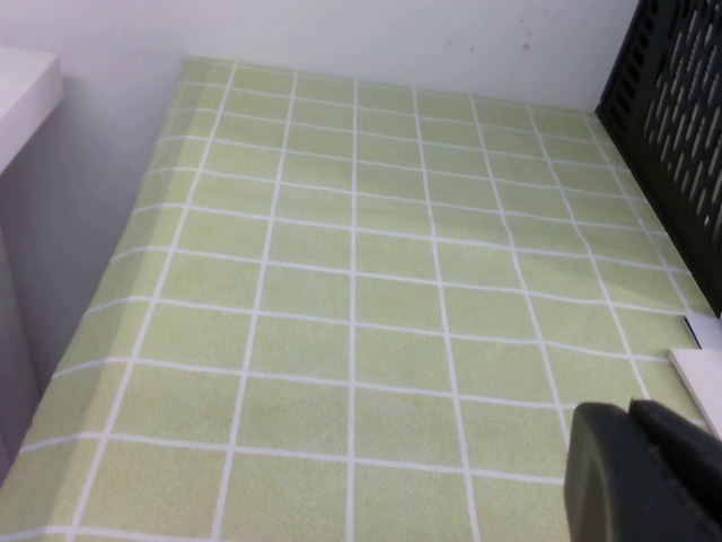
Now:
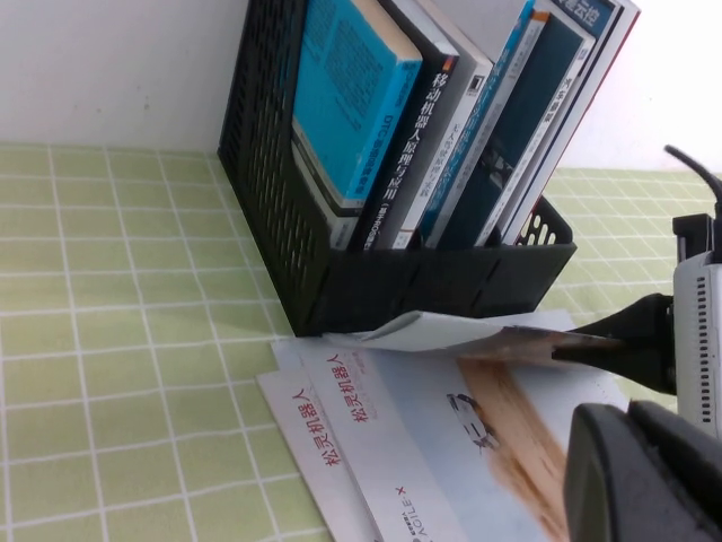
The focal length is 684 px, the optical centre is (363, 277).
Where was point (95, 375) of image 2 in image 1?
[458, 310]
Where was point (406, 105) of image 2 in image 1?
out of view
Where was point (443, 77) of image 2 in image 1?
out of view
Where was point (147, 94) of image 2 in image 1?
[530, 29]
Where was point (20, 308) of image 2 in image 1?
[378, 228]
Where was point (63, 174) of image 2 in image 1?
[427, 114]
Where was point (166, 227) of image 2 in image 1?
[538, 174]
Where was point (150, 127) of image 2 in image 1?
[525, 73]
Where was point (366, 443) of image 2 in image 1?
out of view
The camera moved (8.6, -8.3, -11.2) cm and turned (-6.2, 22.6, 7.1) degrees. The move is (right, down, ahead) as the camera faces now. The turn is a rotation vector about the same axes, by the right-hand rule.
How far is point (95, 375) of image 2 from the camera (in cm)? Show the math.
In image 1: (458, 310)
Lens distortion: small
Corrected for the turn = (458, 310) rotated by (6.2, -22.6, -7.1) degrees = (183, 240)
Parallax in y = 240 - 375 = -135 px
Pixels from centre = 240 - 277 = -37 px
Depth = (focal length * move down - pixels from centre * move ahead) / parallax = (684 * (-8.3) - (-37) * (-11.2)) / (-135) = (-5677.2 - 414.4) / (-135) = -6091.6 / (-135) = 45.1 cm
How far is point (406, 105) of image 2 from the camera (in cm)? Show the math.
In image 1: out of view, so can't triangulate
Depth ~ 43.7 cm
